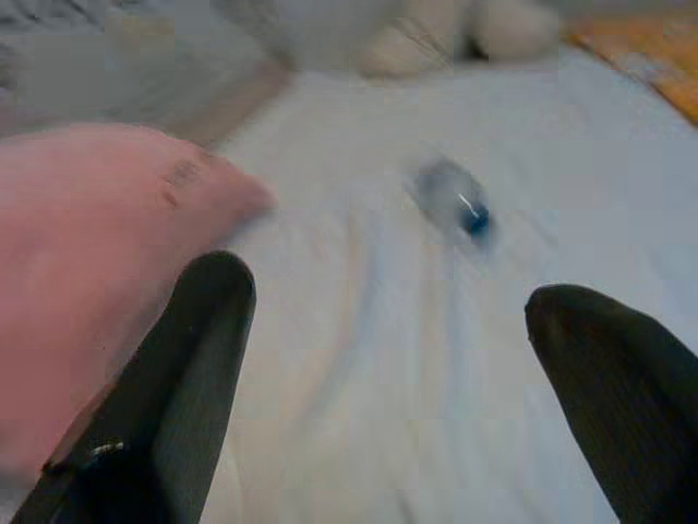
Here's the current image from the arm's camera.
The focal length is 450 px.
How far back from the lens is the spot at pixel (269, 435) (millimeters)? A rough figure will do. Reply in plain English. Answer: Approximately 314mm.
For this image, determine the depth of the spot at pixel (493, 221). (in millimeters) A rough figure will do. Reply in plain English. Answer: The depth is 487mm.
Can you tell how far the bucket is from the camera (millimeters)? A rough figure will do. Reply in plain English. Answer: The camera can't see the bucket from here.
